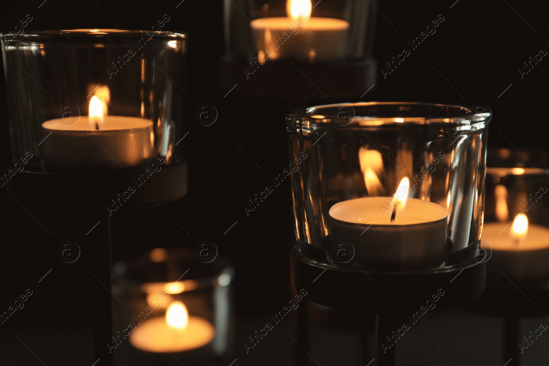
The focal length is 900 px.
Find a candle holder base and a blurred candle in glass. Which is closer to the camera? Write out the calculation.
Candle holder base: at (387, 286), depth ≈ 26.9 cm
Blurred candle in glass: at (172, 332), depth ≈ 45.0 cm
Compare the depths: 26.9 < 45.0
Closer: candle holder base
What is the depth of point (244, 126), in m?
0.526
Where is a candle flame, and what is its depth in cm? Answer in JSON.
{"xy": [96, 113], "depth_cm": 31.7}
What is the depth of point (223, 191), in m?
0.540
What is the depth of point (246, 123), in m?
0.526
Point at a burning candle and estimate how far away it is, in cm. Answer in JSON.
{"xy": [391, 230], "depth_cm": 26.9}
